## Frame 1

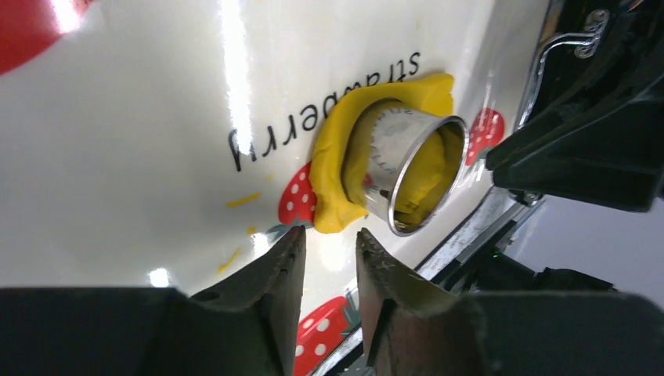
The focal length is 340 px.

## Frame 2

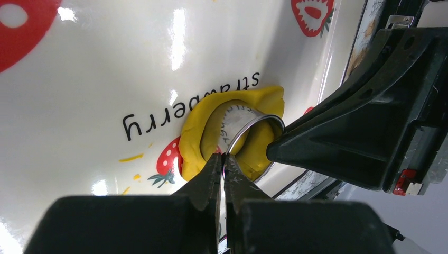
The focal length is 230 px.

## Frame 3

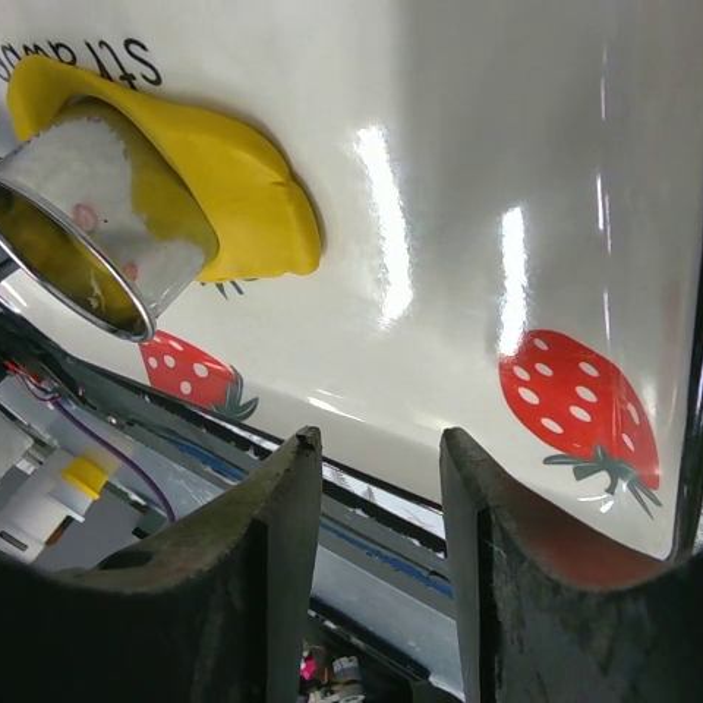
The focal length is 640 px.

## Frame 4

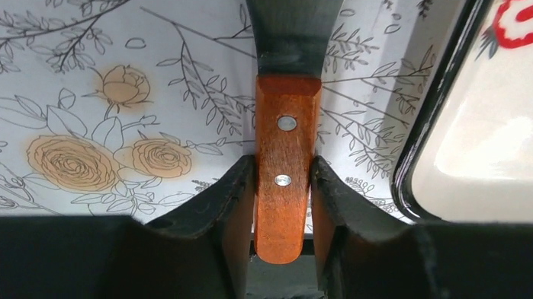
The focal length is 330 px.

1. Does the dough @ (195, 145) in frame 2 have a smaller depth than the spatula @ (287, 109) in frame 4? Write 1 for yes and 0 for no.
0
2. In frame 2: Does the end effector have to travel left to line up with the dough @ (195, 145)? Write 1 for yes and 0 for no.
1
